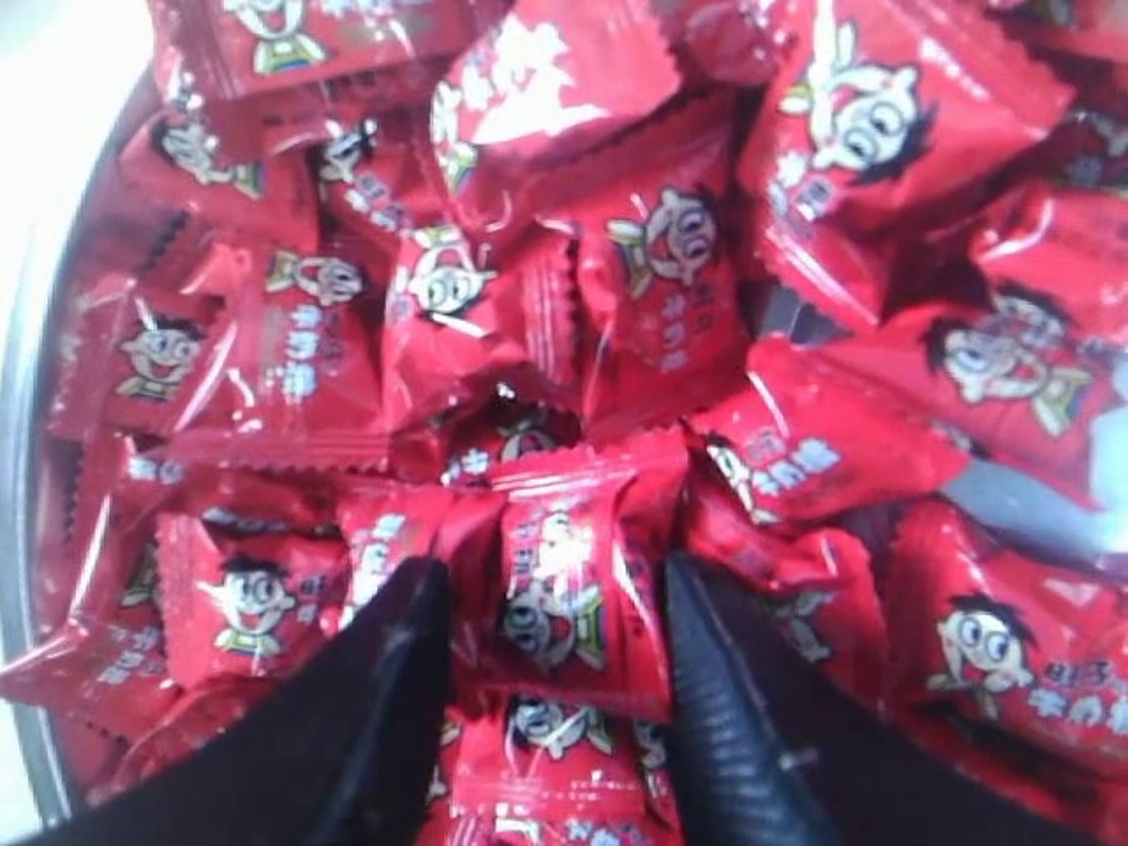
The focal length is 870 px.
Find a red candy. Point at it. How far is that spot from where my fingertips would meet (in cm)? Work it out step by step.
Where the fingertips would meet: at (556, 616), depth ≈ 12.0 cm
Red candy: at (252, 594), depth ≈ 13.5 cm
Forward = object depth - fingertip depth = 13.5 - 12.0 = 1.5 cm
Right of the fingertips ≈ -4.7 cm
Down from the fingertips ≈ 0.0 cm
Total distance = √(forward² + right² + down²) = √(1.5² + (-4.7)² + 0.0²) = 4.9 cm
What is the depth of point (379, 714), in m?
0.08
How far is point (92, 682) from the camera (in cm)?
14.7
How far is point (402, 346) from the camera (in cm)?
12.3
